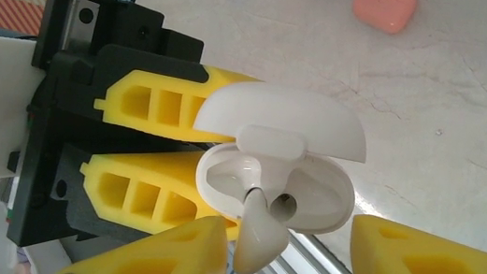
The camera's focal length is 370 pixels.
- Which vertical line of a 3x3 composition grid lies farther from the coral-pink rounded case near (385, 4): right or left?
- left
- Of two statements, 'the coral-pink rounded case near (385, 4) is left of the centre' and 'the coral-pink rounded case near (385, 4) is right of the centre', which is false, the second or the first?
- the first
